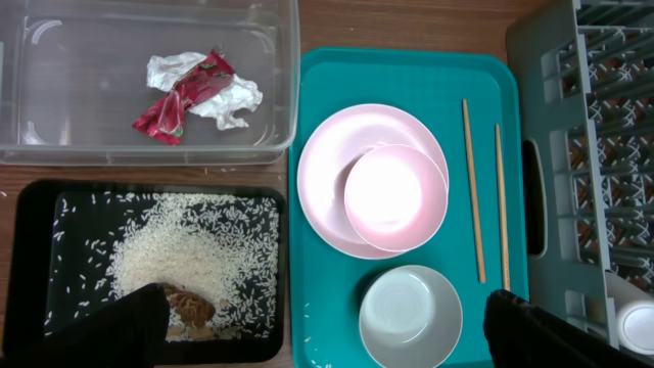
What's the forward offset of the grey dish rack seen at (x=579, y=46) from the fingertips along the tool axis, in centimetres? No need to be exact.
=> around 32 cm
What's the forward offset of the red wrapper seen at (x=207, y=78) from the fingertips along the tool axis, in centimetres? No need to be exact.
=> around 27 cm
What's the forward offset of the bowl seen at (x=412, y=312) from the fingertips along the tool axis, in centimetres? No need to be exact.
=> around 23 cm
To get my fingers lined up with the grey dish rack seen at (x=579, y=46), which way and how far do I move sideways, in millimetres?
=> right by 277 mm
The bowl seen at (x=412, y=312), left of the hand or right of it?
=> right
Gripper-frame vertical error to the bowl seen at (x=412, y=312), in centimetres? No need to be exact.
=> down by 25 cm
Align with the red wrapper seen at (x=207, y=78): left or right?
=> left
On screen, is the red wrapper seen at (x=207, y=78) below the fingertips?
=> no
